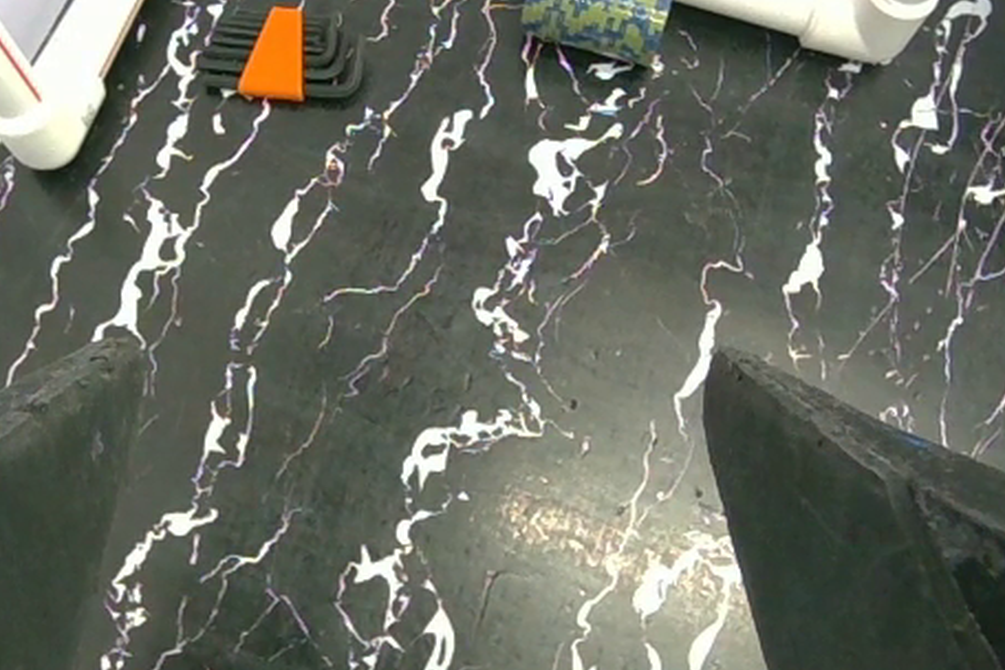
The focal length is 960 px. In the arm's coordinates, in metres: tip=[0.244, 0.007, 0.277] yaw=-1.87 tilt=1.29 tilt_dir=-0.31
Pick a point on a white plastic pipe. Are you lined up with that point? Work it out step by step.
White plastic pipe: at (34, 106)
Spot straight below the gripper: (415, 556)
Gap right in the picture ~ -0.166 m
Gap up in the picture ~ 0.178 m
Picture right, in the arm's axes = (cos(yaw), sin(yaw)) = (cos(-1.87), sin(-1.87)) = (-0.295, -0.956)
Picture up, in the arm's axes = (-sin(yaw), cos(yaw)) = (0.956, -0.295)
Move = gap right * picture right + gap up * picture up = -0.166 * (-0.295, -0.956) + 0.178 * (0.956, -0.295) = (0.219, 0.106) m
Goal = tip + move = (0.244, 0.007) + (0.219, 0.106) = (0.463, 0.113) m
Length of the move = sqrt(0.219**2 + 0.106**2) = 0.243 m
Lined up (within 0.02 m)? 0.243 >= 0.02, so no
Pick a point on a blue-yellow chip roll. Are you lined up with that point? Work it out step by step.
Blue-yellow chip roll: at (598, 12)
Spot straight below the gripper: (415, 556)
Gap right in the picture ~ 0.085 m
Gap up in the picture ~ 0.242 m
Picture right, in the arm's axes = (cos(yaw), sin(yaw)) = (cos(-1.87), sin(-1.87)) = (-0.295, -0.956)
Picture up, in the arm's axes = (-sin(yaw), cos(yaw)) = (0.956, -0.295)
Move = gap right * picture right + gap up * picture up = 0.085 * (-0.295, -0.956) + 0.242 * (0.956, -0.295) = (0.206, -0.153) m
Goal = tip + move = (0.244, 0.007) + (0.206, -0.153) = (0.450, -0.146) m
Length of the move = sqrt(0.206**2 + (-0.153)**2) = 0.257 m
Lined up (within 0.02 m)? 0.257 >= 0.02, so no
